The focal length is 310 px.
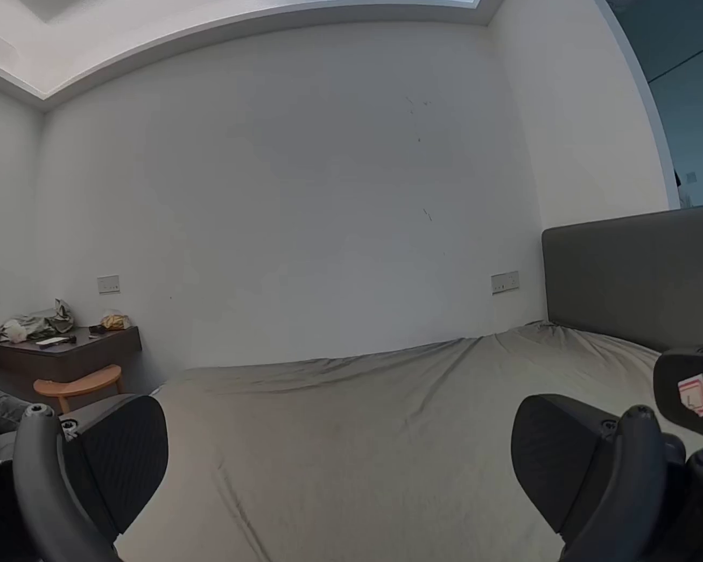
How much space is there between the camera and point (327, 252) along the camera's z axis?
1443mm

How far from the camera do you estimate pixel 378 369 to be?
1.27m

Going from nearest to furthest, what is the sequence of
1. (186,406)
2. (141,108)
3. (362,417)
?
(362,417), (186,406), (141,108)

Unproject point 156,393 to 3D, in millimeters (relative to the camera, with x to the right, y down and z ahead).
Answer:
(-837, 514, 1109)

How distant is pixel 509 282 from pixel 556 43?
125.9cm

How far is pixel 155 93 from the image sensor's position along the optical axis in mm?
1321

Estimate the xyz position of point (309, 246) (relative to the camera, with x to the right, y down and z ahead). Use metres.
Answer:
(-0.201, -0.163, 1.437)

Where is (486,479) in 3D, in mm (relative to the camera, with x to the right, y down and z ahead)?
(289, 433, 531)

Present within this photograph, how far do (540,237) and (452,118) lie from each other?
0.81 meters

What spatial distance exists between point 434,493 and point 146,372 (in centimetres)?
162.2

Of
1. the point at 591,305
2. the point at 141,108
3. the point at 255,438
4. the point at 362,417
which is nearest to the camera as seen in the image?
the point at 255,438

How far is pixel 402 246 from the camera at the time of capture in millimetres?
1457

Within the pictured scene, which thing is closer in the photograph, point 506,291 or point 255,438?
point 255,438

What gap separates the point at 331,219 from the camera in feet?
4.70

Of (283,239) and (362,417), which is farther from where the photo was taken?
(283,239)

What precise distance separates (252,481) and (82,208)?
5.983 ft

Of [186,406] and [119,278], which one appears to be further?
[119,278]

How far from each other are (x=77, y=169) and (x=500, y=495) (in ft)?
8.11

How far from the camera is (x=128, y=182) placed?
1359 millimetres

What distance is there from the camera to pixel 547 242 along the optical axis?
1.40 metres

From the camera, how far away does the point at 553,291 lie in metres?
1.41

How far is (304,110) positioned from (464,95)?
89.6 cm

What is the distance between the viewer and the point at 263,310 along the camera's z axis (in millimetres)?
1450
